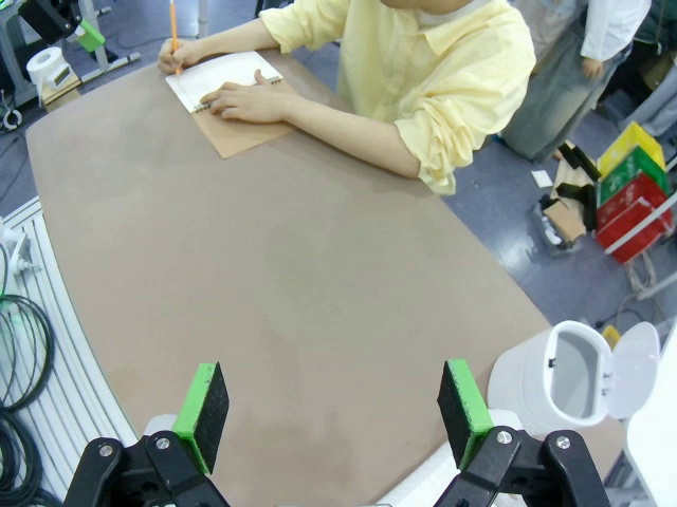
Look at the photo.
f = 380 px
> Guess how far the bin at (524, 396) is from the lens. Reply in plain English.
Somewhere near 0.420 m.
> Guess how far point (403, 423) is from the lens. Reply in plain English.
Somewhere near 0.471 m.
> Guess how far point (322, 213) is from the lens. Reply in plain English.
Somewhere near 0.594 m.
> Guess how far point (284, 406) is from the lens. Reply in plain English.
Somewhere near 0.456 m.
> Guess how far point (355, 455) is from the lens. Reply in plain English.
Somewhere near 0.442 m.
> Guess how far point (271, 164) is from the lens. Reply in plain English.
Somewhere near 0.621 m.
> Tell me how far into the scene point (623, 374) sits, measured from the camera. Reply in plain English.
Looks like 0.369 m.
